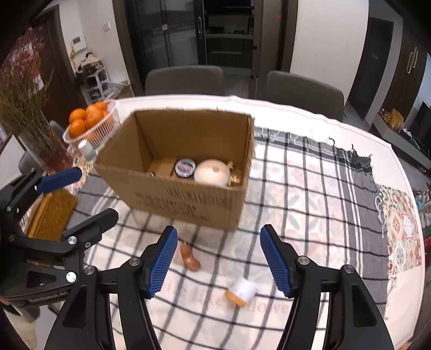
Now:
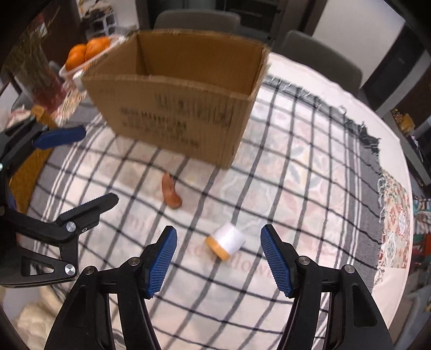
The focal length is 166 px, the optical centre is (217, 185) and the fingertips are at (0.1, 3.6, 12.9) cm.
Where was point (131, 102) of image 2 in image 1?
[144, 190]
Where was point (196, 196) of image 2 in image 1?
[211, 258]
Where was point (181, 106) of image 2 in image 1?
[190, 196]
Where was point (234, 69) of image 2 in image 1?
[226, 139]
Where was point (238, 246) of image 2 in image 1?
[253, 293]
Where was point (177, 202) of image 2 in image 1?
[197, 266]
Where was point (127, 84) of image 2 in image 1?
[139, 178]
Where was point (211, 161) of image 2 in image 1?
[219, 227]
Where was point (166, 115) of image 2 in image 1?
[177, 201]
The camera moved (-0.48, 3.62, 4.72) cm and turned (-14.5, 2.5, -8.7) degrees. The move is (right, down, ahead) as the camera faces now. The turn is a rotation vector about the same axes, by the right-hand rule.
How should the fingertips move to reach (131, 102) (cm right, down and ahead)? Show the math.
Match in image 1: (144, 190)
Lens distortion: too large to triangulate
Depth ≈ 16.4 cm
Right of the camera ≈ -10.6 cm
Down from the camera ≈ -10.1 cm
Offset = (right, down, depth) - fingertips = (-10.6, -10.1, 16.4) - (0.1, 3.6, 12.9) = (-10.7, -13.7, 3.5) cm
Between the fingers? no
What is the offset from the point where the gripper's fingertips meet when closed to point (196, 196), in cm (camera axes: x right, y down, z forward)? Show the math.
Match in image 1: (211, 258)
Lens distortion: too large to triangulate
Depth ≈ 24.6 cm
Right of the camera ≈ -3.3 cm
Down from the camera ≈ 1.7 cm
Offset = (right, down, depth) - fingertips = (-3.3, 1.7, 24.6) - (0.1, 3.6, 12.9) = (-3.4, -1.9, 11.7) cm
Between the fingers? no
